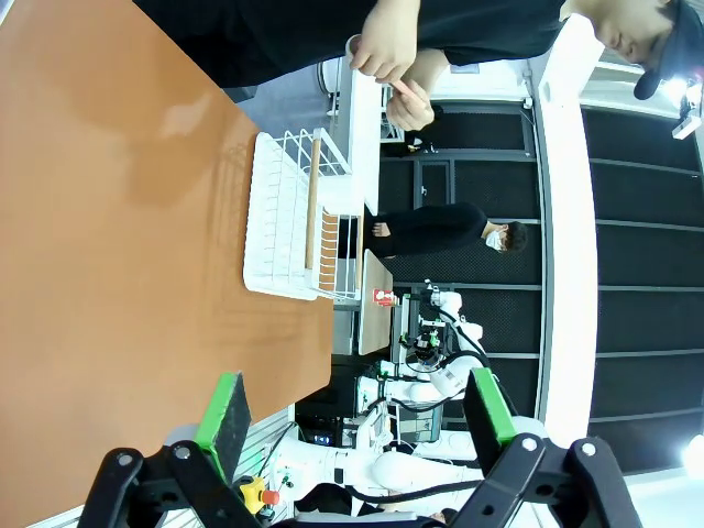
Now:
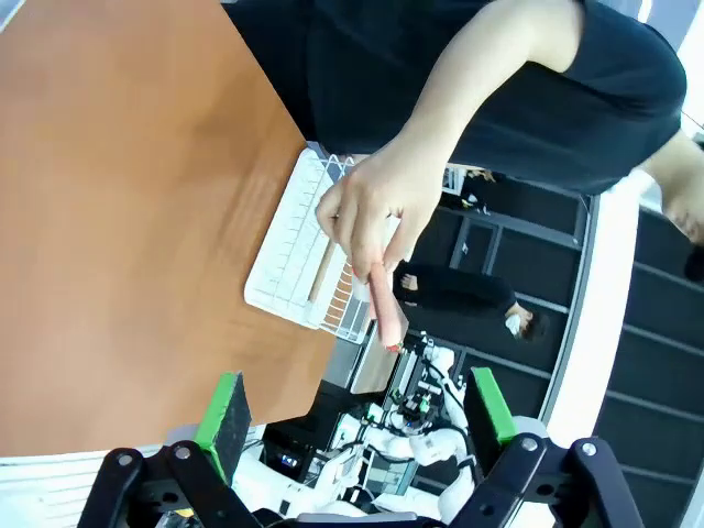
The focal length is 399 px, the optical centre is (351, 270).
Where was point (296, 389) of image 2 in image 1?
[312, 363]
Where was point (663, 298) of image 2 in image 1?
[628, 185]
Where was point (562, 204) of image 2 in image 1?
[505, 124]
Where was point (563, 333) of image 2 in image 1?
[541, 246]
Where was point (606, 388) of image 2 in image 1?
[598, 286]
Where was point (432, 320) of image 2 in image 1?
[413, 264]
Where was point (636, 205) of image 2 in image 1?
[577, 106]
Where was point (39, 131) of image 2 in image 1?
[28, 180]
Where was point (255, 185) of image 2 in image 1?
[226, 178]
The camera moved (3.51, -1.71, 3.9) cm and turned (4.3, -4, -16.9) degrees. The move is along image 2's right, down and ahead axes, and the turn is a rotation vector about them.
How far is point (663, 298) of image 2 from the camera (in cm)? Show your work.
Match in image 1: (628, 185)
Lens distortion: too large to triangulate
Depth ≈ 417.2 cm
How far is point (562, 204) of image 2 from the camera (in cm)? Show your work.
Match in image 1: (505, 124)
Lens distortion: too large to triangulate
Depth ≈ 491.1 cm
